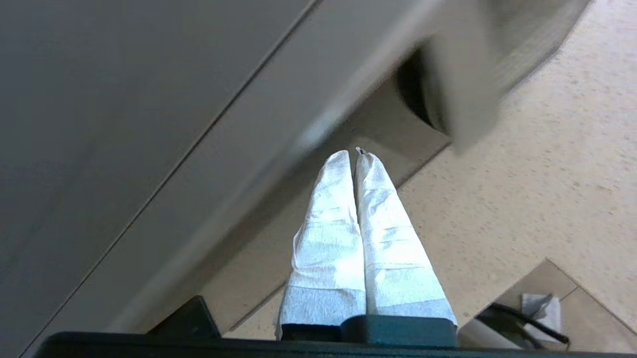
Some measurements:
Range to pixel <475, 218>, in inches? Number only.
13.7
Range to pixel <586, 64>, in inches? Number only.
12.4
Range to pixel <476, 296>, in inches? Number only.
13.5
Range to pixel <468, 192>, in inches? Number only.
13.8
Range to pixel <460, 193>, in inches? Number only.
13.9
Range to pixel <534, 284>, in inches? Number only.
12.9
